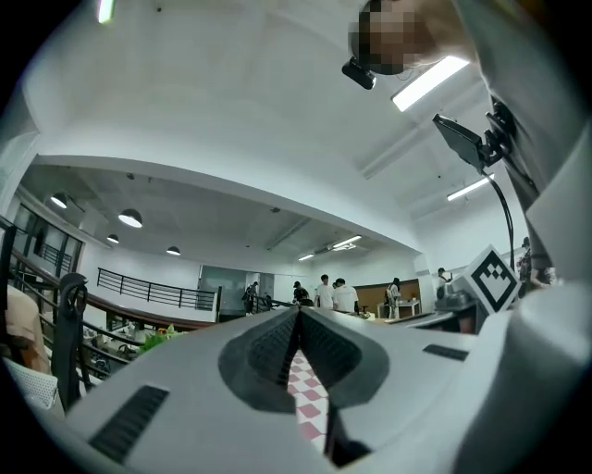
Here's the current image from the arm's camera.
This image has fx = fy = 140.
the spot at pixel (240, 177) distance from viewpoint (centimeters) = 120
camera-to-spot at pixel (382, 218) distance (centimeters) = 241
the spot at pixel (317, 151) depth (from camera) (centimeters) = 204
the spot at pixel (383, 252) rearward offset from the spot at pixel (273, 137) (centimeters) = 310
shallower of the spot at pixel (202, 129) and the spot at pixel (374, 296) = spot at pixel (202, 129)
